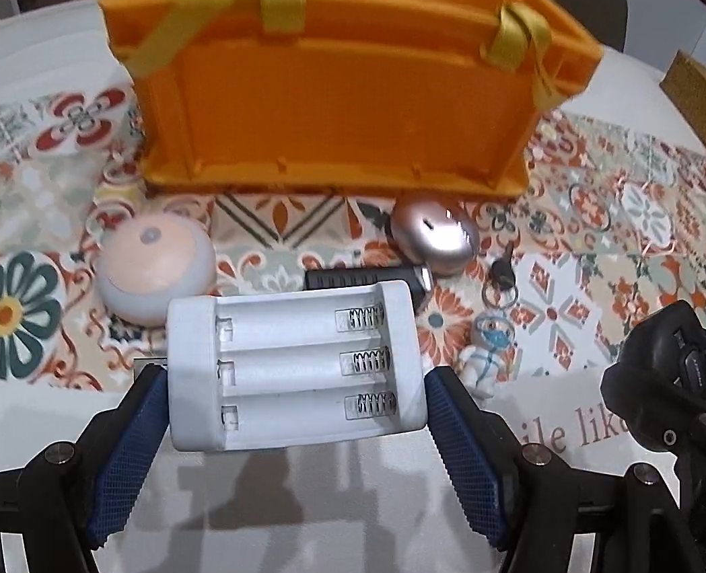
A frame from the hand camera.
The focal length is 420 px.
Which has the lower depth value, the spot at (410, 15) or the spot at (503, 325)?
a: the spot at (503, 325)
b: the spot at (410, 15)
b
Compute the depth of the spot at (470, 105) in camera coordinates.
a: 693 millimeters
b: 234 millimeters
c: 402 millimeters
b
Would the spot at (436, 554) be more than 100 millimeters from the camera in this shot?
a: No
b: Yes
b
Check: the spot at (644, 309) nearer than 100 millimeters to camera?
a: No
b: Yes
a
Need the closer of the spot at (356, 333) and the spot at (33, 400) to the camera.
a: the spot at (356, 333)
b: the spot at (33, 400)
a
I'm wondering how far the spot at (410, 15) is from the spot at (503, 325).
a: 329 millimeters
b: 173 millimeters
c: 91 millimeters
b
